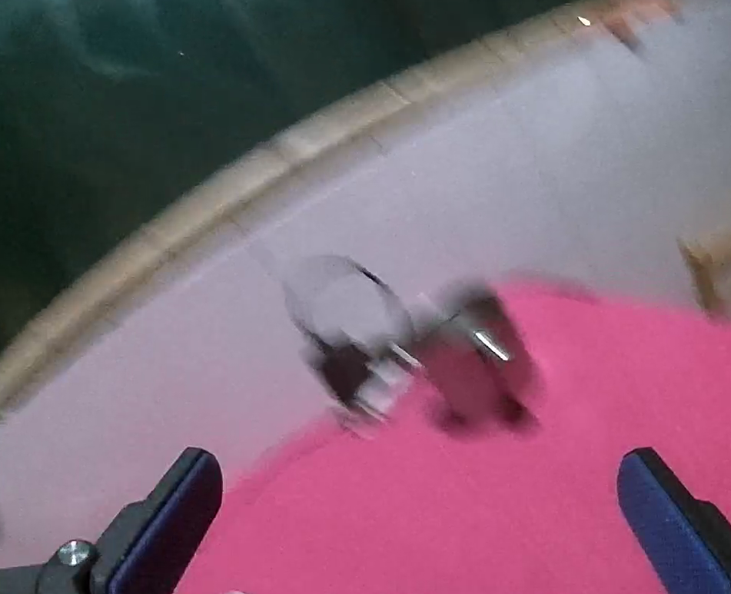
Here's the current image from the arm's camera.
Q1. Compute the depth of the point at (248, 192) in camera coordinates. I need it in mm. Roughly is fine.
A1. The z-distance from the camera to the point at (248, 192) is 586 millimetres.

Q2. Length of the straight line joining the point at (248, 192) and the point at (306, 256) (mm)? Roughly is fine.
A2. The actual distance between the point at (248, 192) and the point at (306, 256) is close to 116 millimetres.

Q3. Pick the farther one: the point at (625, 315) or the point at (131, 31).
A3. Of the point at (625, 315) and the point at (131, 31), the one with the larger depth is the point at (131, 31).

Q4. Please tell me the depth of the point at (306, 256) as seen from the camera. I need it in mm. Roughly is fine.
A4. The distance from the camera to the point at (306, 256) is 572 millimetres.

